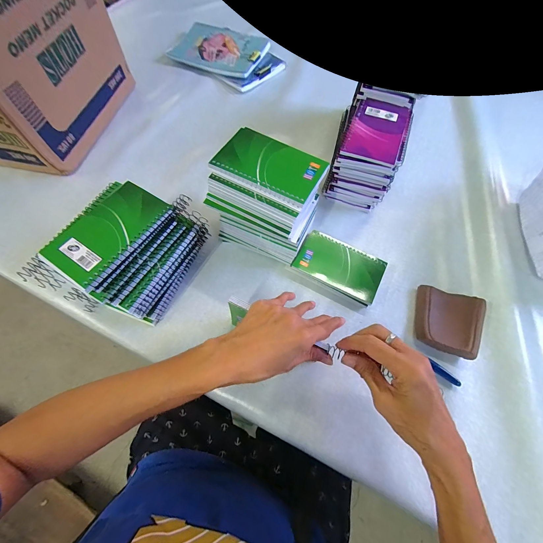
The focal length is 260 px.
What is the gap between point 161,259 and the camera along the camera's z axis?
340 millimetres

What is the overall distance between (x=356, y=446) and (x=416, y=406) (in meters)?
0.134

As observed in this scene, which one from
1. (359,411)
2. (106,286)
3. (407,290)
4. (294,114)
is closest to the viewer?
(106,286)

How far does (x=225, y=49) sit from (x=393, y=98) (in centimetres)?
46.7

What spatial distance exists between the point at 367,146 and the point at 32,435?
50.3cm

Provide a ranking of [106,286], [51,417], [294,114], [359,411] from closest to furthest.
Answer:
[51,417] < [106,286] < [359,411] < [294,114]

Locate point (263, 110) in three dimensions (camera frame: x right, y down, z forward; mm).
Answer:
(-19, -369, 604)

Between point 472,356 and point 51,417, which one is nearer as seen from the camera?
point 51,417

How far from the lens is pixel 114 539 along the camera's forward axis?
0.222 meters

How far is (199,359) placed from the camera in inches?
10.00

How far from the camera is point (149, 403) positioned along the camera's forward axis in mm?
241

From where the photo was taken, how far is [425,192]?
1.659 feet

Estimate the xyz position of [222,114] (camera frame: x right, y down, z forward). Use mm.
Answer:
(-109, -351, 589)

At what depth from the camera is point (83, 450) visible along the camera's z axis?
0.242 m

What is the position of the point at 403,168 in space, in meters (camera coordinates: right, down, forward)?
(0.268, -0.208, 0.534)

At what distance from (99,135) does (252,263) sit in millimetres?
431

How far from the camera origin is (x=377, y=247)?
449 millimetres

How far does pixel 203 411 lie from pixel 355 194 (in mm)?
489

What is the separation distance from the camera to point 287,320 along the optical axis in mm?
273

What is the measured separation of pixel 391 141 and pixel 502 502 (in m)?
0.476

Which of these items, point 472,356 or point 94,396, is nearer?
point 94,396

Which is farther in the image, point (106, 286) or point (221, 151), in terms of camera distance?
point (221, 151)

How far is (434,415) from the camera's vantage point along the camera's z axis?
226 mm
